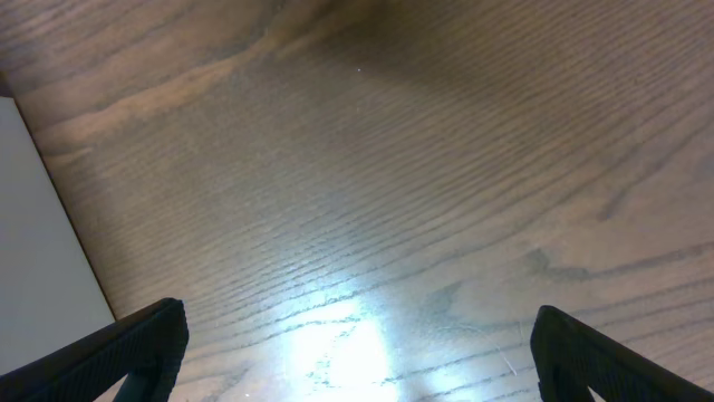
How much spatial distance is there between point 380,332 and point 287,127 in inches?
5.95

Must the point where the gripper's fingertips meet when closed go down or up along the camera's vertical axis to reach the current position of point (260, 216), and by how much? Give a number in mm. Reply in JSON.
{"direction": "up", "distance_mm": 24}

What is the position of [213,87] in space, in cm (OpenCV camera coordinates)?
(-8.9, -7.1, 23.0)

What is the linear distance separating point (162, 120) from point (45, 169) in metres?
0.091

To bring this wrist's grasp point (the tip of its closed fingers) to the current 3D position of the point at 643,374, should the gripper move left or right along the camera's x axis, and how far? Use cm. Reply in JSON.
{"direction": "right", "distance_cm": 5.0}

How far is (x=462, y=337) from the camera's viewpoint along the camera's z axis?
0.812 ft

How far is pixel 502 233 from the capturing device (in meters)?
0.236

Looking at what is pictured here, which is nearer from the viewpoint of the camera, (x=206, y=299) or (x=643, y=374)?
(x=643, y=374)

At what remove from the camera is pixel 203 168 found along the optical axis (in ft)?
0.780

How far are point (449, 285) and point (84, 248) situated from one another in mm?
253

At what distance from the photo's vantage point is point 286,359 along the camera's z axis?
0.836ft

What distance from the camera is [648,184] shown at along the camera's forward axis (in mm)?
228

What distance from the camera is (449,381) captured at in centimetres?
25.2

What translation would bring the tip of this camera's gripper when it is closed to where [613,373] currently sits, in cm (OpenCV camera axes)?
(4.7, -0.3, -3.0)

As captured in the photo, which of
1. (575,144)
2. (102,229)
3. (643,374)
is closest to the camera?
(643,374)

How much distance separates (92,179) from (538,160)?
29.4cm

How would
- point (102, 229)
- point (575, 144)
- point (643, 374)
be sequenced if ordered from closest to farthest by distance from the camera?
1. point (643, 374)
2. point (575, 144)
3. point (102, 229)

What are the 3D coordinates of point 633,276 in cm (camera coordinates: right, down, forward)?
(18.4, 5.1, 23.6)

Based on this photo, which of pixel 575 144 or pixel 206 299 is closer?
pixel 575 144

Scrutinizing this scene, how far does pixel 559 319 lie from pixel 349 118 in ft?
0.569

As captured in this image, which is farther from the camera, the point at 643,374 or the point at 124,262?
the point at 124,262

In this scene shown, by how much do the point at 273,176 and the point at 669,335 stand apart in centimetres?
28.5

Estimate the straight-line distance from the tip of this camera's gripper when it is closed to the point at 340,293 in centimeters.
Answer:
15.4

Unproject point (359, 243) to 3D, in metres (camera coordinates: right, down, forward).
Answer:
(0.004, 0.030, 0.241)

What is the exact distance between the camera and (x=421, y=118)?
228 mm

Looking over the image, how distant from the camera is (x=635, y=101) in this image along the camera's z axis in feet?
0.726

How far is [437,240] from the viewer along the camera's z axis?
238mm
